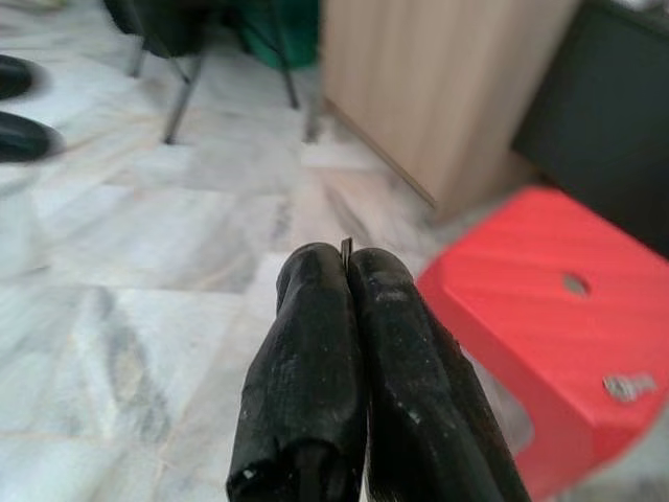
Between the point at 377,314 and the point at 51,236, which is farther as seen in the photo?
the point at 51,236

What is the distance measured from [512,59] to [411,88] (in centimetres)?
23.8

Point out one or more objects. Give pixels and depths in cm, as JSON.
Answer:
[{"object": "keys", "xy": [347, 247], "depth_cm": 10.0}]

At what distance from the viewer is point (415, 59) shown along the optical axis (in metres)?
0.92

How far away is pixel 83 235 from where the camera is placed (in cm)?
104.8

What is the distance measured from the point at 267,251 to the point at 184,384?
13.96 inches

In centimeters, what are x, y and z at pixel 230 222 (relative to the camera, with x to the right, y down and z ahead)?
(-26.5, -5.7, 108.5)

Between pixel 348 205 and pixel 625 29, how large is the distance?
2.245ft

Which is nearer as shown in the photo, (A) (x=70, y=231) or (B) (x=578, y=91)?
(B) (x=578, y=91)

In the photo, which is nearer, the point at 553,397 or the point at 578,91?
the point at 553,397

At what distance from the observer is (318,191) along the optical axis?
1.17 m

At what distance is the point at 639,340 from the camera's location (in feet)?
1.50

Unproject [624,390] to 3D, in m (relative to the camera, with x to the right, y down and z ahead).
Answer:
(0.291, 0.146, 0.416)

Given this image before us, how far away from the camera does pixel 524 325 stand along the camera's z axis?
456 mm

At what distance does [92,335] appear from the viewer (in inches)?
34.78

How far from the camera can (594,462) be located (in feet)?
1.39

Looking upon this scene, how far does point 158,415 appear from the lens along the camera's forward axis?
786mm

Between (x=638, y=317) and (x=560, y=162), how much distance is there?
525mm
